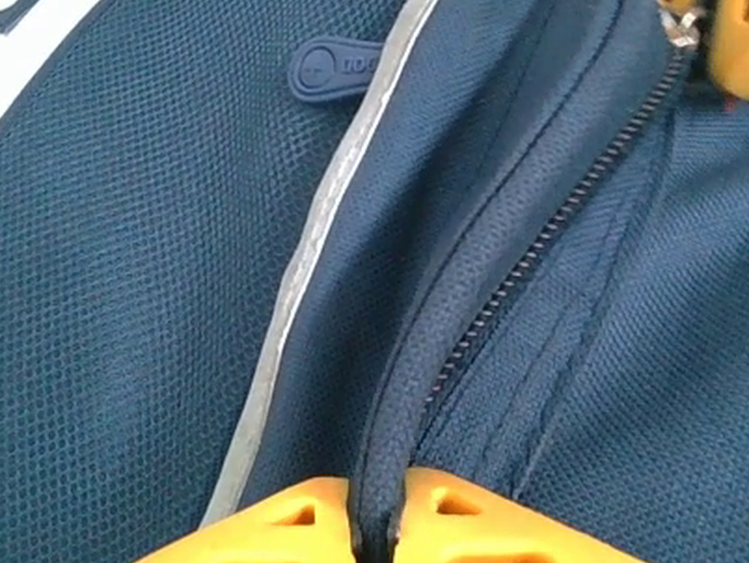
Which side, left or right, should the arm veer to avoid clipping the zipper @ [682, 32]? left
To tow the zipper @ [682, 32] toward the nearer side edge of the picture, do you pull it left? no
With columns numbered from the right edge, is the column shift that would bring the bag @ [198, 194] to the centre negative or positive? negative
